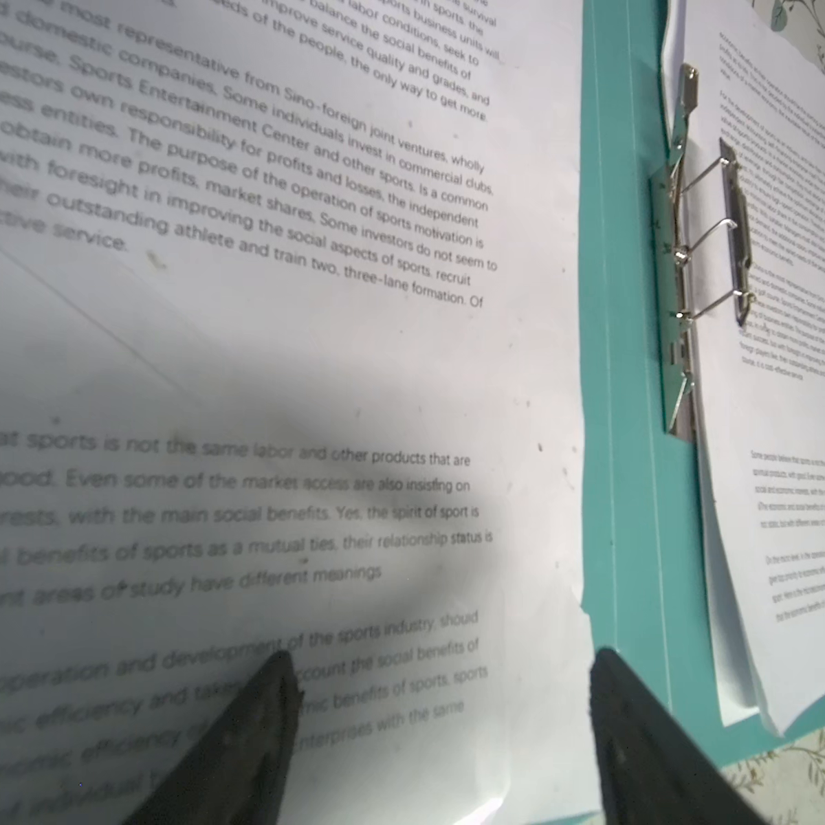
- Is it false that the teal folder sits left of the photo's centre?
- Yes
- Which way, right or left, should the teal folder be pushed, as seen from the camera, to bring it to the middle of the picture?
- Left
